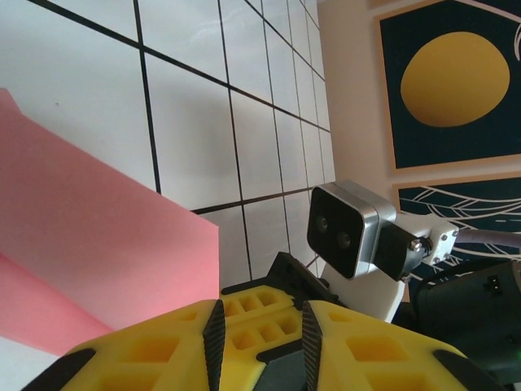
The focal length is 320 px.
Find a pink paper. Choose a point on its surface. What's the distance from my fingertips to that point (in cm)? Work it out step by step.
Where the fingertips would meet: pixel (263, 314), depth ~ 9.4 cm
Pink paper: pixel (41, 319), depth ~ 11.9 cm
Forward = object depth - fingertip depth = 11.9 - 9.4 = 2.5 cm
Right of the fingertips ~ -8.3 cm
Down from the fingertips ~ 1.1 cm
Total distance = sqrt(forward**2 + right**2 + down**2) = sqrt(2.5**2 + (-8.3)**2 + 1.1**2) = 8.7 cm
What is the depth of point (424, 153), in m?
0.64
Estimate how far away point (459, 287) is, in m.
0.20
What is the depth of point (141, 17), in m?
0.19
